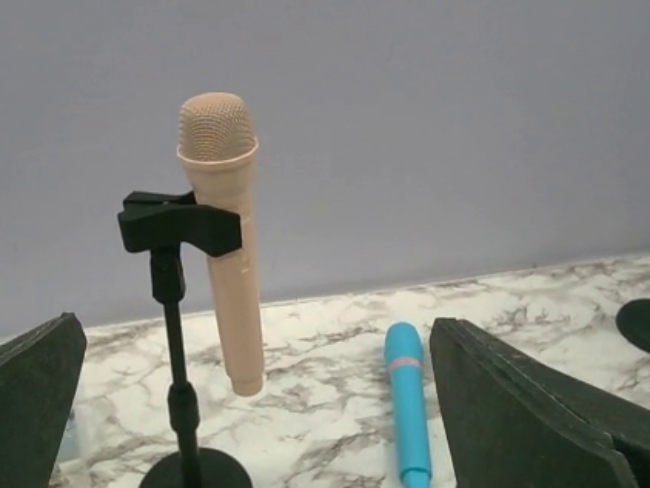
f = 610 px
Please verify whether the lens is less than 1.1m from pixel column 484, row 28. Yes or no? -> Yes.
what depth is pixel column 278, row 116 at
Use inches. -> 26.8in.
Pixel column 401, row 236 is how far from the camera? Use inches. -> 32.2in.
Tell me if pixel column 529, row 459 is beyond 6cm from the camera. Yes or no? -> Yes.
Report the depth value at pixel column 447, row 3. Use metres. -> 0.667m.
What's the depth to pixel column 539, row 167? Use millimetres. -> 819mm.
